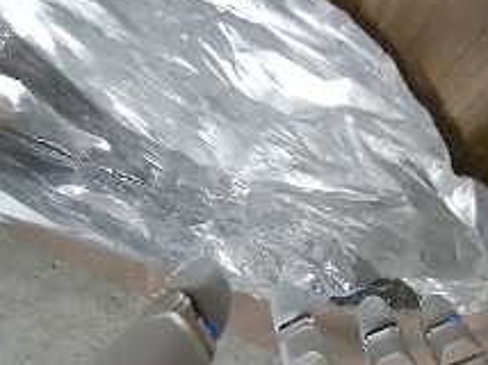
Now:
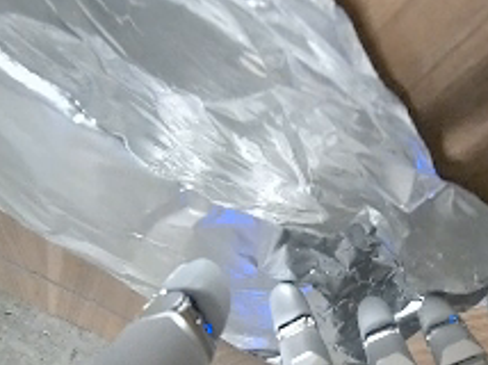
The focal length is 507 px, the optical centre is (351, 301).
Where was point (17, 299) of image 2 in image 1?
[120, 284]
